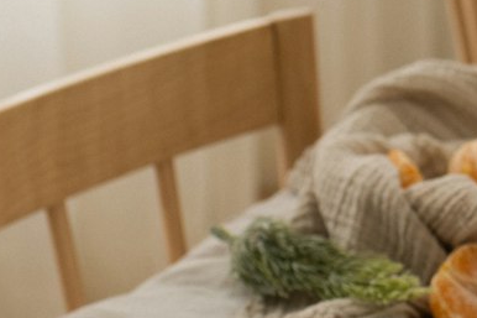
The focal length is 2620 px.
* **lens-to-green plant sprig seen at (314, 266) distance (m):** 1.54
